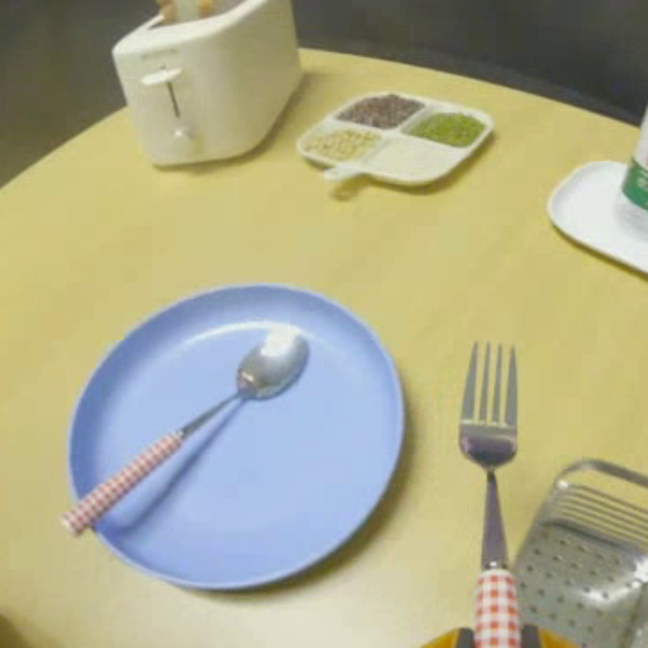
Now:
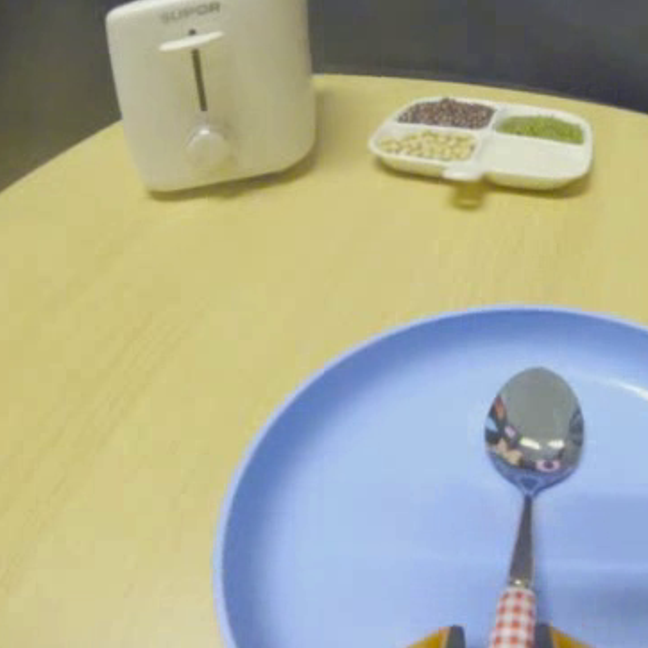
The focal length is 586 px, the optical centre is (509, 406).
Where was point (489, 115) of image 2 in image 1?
[411, 114]
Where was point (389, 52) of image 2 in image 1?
[395, 35]
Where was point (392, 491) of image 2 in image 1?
[182, 389]
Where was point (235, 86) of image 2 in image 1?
[197, 103]
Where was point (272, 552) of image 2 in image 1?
[114, 409]
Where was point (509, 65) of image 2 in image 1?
[496, 52]
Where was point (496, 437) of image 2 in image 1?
[242, 369]
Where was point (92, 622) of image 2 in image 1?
[37, 434]
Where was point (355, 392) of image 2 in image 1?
[183, 332]
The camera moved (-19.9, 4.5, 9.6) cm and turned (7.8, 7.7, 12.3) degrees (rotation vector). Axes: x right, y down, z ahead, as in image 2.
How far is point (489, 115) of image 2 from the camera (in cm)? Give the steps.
Same point in image 1: (411, 114)
Lens distortion: too large to triangulate
Depth by eye ≈ 40.7 cm
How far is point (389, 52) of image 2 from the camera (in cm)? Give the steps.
Same point in image 1: (395, 35)
Lens distortion: too large to triangulate
Depth by eye ≈ 56.1 cm
